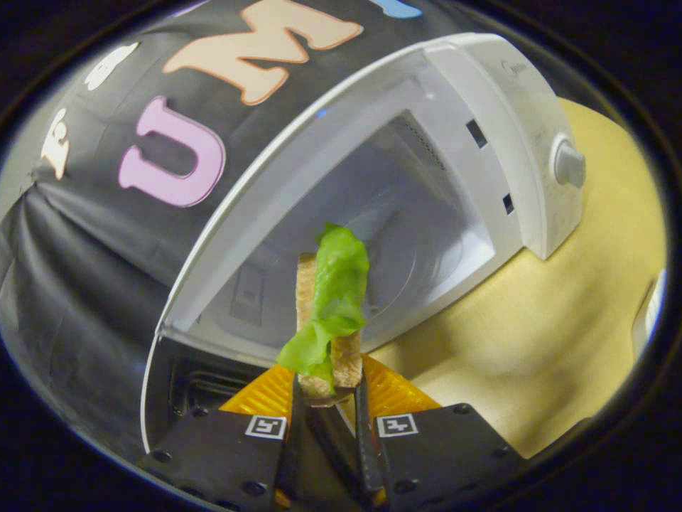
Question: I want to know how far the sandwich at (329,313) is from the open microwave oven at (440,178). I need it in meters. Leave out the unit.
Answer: 0.155

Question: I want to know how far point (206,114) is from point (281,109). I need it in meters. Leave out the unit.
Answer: 0.173

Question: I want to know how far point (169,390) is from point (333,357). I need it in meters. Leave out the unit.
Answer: 0.145

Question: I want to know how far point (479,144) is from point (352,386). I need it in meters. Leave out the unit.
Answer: 0.178

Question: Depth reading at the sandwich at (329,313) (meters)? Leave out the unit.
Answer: 0.105

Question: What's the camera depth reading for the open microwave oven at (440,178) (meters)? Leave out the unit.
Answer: 0.172

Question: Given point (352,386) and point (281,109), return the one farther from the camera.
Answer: point (281,109)

